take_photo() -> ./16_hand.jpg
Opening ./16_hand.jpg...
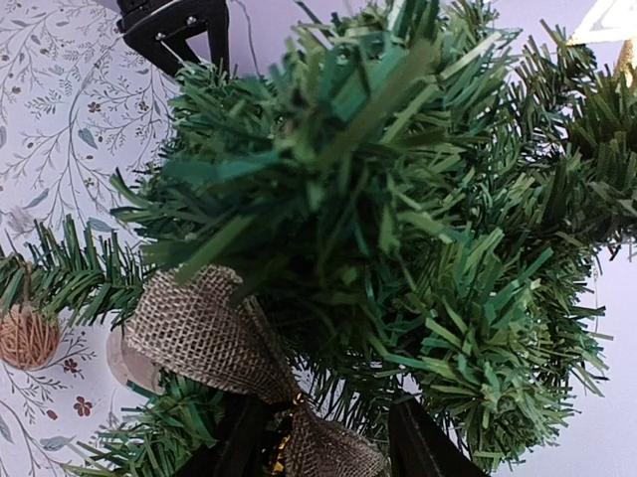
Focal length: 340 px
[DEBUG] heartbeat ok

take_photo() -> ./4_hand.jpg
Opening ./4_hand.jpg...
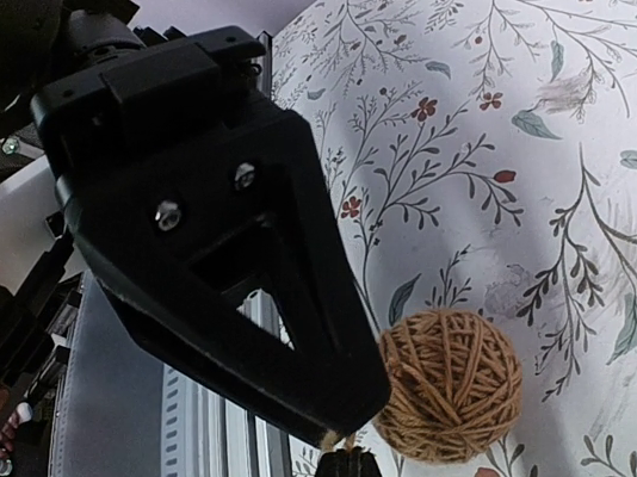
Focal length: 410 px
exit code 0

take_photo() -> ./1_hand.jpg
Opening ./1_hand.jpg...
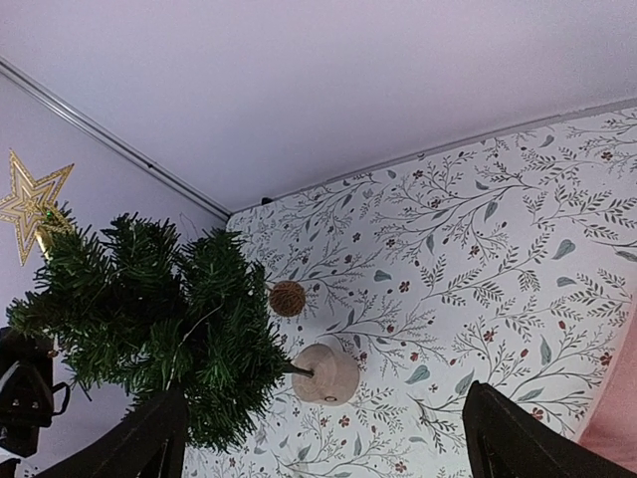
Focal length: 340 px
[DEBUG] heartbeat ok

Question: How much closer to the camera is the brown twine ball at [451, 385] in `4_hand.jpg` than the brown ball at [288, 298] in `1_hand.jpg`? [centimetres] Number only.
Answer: 37.3

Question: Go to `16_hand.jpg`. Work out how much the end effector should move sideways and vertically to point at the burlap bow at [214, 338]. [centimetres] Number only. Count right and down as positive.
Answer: [-2.6, -3.4]

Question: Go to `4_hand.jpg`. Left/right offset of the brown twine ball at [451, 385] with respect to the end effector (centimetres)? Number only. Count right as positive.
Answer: 2.9

